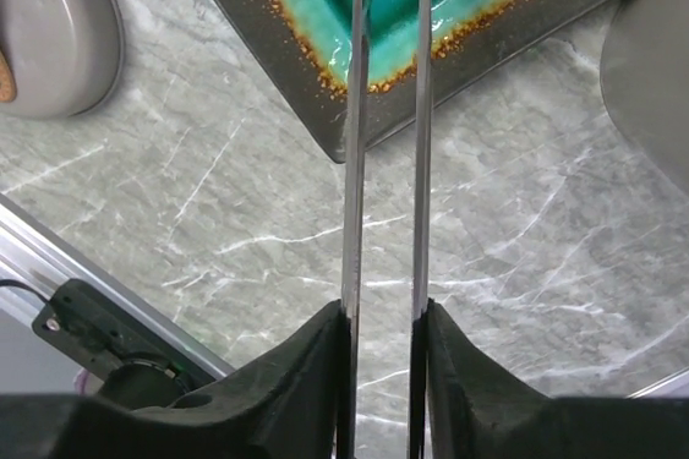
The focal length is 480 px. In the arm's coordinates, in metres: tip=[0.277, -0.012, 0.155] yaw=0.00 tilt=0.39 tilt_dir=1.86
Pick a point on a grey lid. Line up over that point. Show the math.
Grey lid: at (61, 31)
Spot straight below the gripper: (423, 162)
Error right in the image: about -0.182 m
Error up in the image: about 0.071 m
Image right, in the arm's axes = (cos(yaw), sin(yaw)) = (cos(0.00), sin(0.00)) = (1.000, 0.000)
Image up, in the arm's axes = (-sin(yaw), cos(yaw)) = (0.000, 1.000)
Move = error right * image right + error up * image up = -0.182 * (1.000, 0.000) + 0.071 * (0.000, 1.000) = (-0.182, 0.071) m
New position = tip + move = (0.277, -0.012) + (-0.182, 0.071) = (0.095, 0.059) m
Length of the move = sqrt((-0.182)^2 + 0.071^2) = 0.195 m
Lined up to begin with (within 0.02 m)? 0.195 >= 0.02, so no
